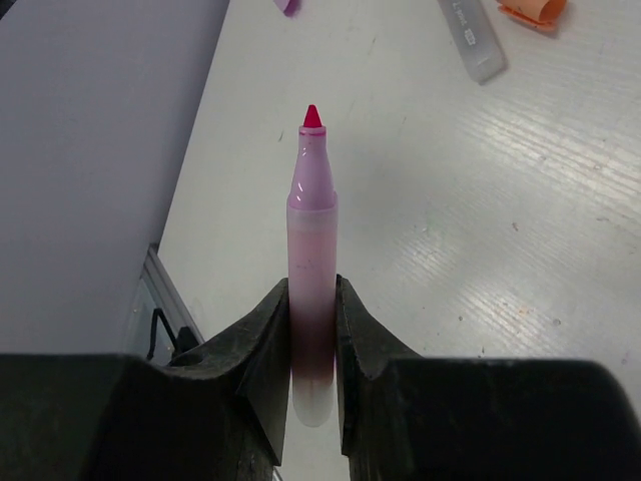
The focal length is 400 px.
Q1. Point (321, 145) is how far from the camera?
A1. ~104 mm

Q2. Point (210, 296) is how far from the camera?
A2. ~551 mm

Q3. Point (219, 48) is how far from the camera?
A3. ~556 mm

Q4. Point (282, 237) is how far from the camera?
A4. ~437 mm

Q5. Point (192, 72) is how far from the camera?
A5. ~598 mm

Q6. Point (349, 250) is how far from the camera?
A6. ~365 mm

